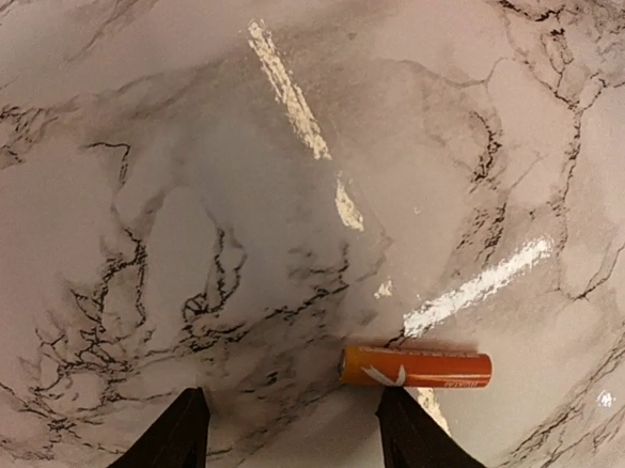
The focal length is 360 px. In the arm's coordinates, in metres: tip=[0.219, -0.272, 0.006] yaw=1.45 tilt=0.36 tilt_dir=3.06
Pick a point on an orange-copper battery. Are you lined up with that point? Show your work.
Orange-copper battery: at (364, 365)
Going straight down, the gripper lands at: (293, 402)
Gap right in the image ≈ 0.018 m
Gap up in the image ≈ 0.014 m
Image right, in the arm's axes = (cos(yaw), sin(yaw)) = (cos(1.45), sin(1.45)) = (0.121, 0.993)
Image up, in the arm's axes = (-sin(yaw), cos(yaw)) = (-0.993, 0.121)
Move = gap right * image right + gap up * image up = 0.018 * (0.121, 0.993) + 0.014 * (-0.993, 0.121) = (-0.012, 0.020) m
Goal = tip + move = (0.219, -0.272) + (-0.012, 0.020) = (0.207, -0.252) m
Distance to move = sqrt((-0.012)^2 + 0.020^2) = 0.023 m
Lined up (within 0.02 m)? 0.023 >= 0.02, so no
